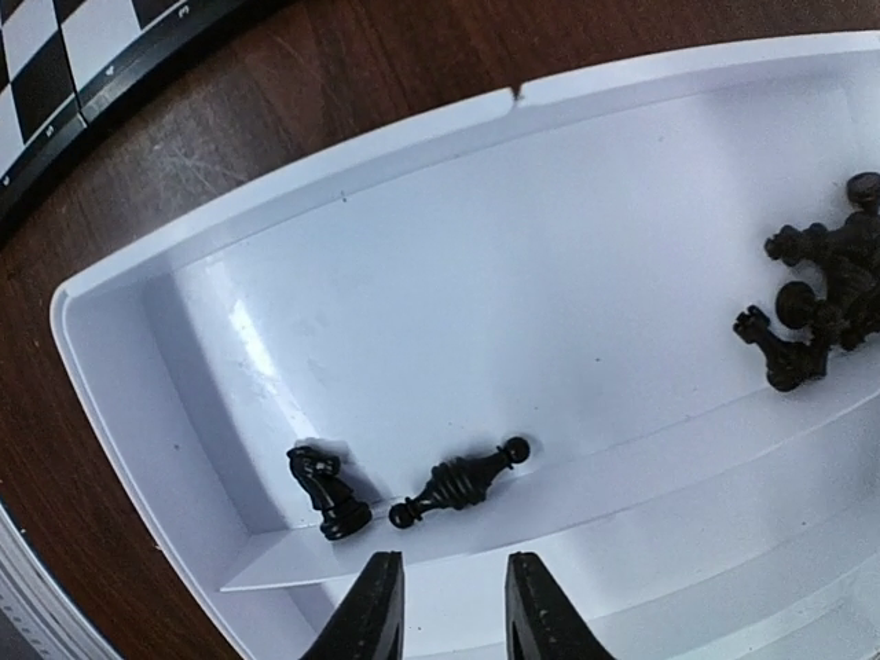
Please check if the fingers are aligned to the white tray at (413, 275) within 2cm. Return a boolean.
False
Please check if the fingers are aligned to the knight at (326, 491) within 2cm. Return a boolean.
False
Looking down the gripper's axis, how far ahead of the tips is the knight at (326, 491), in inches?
1.6in.
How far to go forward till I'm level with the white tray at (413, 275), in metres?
0.062m.
